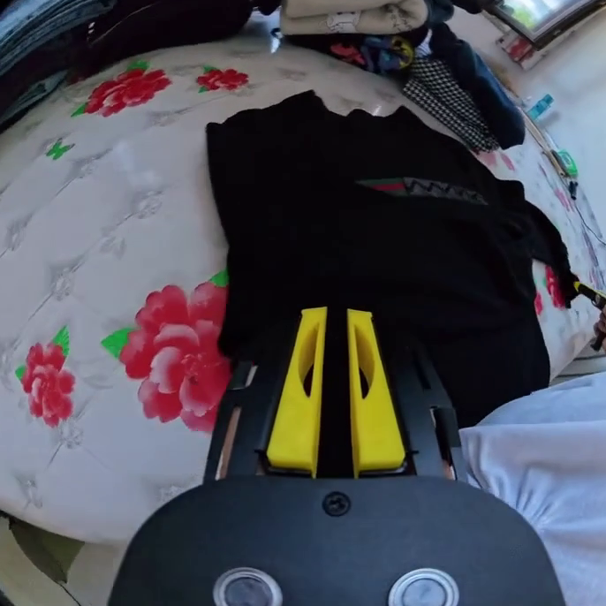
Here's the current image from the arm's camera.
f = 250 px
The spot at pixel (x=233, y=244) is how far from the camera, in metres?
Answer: 0.235 metres
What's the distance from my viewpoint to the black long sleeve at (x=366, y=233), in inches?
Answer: 10.5 inches
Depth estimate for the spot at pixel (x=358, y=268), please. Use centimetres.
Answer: 24.8 centimetres
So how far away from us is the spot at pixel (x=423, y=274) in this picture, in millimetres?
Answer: 264 millimetres
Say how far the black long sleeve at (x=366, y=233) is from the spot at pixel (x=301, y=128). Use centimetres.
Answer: 17.6 centimetres
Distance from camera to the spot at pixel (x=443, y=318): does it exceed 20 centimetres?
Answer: yes
